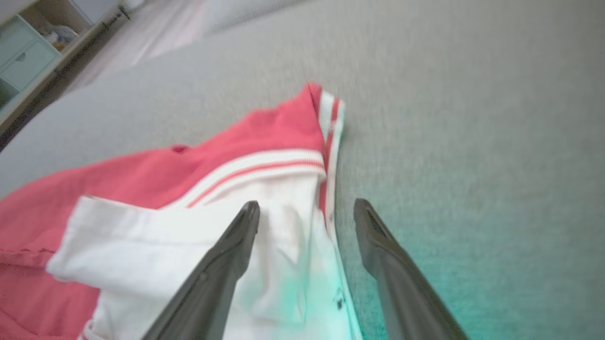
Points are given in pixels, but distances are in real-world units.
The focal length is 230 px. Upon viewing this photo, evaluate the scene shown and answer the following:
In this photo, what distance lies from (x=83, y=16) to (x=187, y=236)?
112.13 inches

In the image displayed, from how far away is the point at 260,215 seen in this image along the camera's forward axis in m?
0.11

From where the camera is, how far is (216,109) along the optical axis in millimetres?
193

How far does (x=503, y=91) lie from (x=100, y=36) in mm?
3401

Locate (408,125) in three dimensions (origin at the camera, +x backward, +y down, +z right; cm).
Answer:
(-13.3, -3.6, 6.0)

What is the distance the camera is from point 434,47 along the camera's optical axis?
0.16 m

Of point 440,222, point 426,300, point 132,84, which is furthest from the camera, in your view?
point 132,84

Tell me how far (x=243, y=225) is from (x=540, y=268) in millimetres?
118

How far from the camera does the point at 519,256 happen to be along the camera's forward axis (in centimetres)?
9.2

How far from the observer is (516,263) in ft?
0.30

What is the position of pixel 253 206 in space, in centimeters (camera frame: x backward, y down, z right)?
(-10.0, 0.7, -2.1)

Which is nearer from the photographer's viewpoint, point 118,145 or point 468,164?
point 468,164

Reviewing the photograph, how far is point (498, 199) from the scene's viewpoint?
4.05 inches

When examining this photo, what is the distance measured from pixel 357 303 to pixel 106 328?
12.5cm

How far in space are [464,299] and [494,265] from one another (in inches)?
0.74

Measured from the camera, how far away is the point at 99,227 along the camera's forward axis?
12.2cm

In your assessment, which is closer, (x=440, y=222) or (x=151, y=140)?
(x=440, y=222)

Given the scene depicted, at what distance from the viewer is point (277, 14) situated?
0.908 feet

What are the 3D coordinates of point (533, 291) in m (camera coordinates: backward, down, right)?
(-0.086, 0.040, 0.089)

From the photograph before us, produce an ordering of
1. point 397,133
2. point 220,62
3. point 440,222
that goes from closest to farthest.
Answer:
point 440,222 → point 397,133 → point 220,62

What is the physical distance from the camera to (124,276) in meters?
0.11

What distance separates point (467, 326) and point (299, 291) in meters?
0.07
